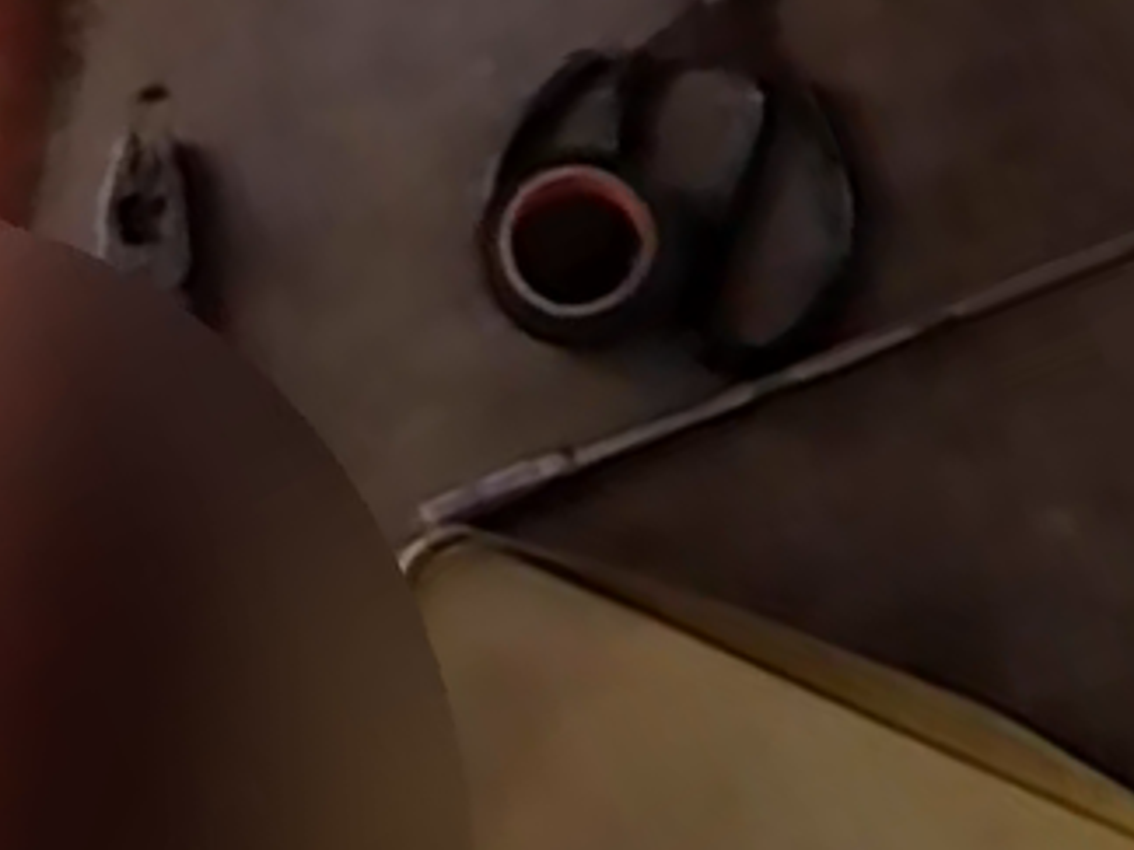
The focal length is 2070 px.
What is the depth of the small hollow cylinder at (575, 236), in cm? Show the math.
Endpoints: (487, 244), (663, 244)
True size ≈ 5.7 cm
Size in pixels = 663 - 487 = 176 px
Depth = focal length * true size / size in pixels = 2070 * 5.7 / 176 = 67.0 cm
